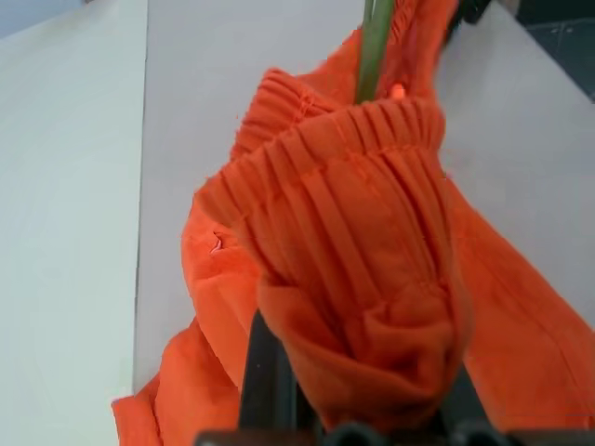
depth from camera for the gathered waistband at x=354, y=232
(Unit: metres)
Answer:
0.063 meters.
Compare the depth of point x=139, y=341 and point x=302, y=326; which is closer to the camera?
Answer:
Point x=302, y=326 sits closer.
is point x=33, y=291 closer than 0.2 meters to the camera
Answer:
No
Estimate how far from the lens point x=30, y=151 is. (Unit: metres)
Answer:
The camera is 0.447 meters from point x=30, y=151.
